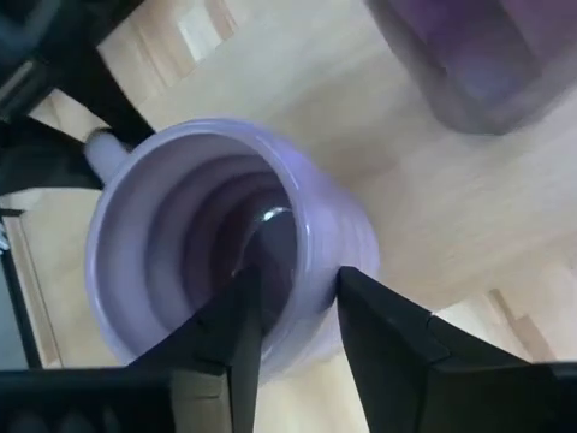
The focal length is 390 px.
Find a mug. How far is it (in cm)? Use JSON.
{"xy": [215, 181], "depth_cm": 13.9}
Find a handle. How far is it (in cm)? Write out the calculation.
Position in the image: (106, 152)
Edges: (91, 166), (118, 139)
Apparent size = sqrt((118 - 91)^2 + (166 - 139)^2) = 38 px
True size ≈ 1.4 cm
Depth = focal length * true size / apparent size = 390 * 1.4 / 38 = 14.4 cm
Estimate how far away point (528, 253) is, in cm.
16.5
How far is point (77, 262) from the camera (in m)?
0.286
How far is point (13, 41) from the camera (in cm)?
10.8
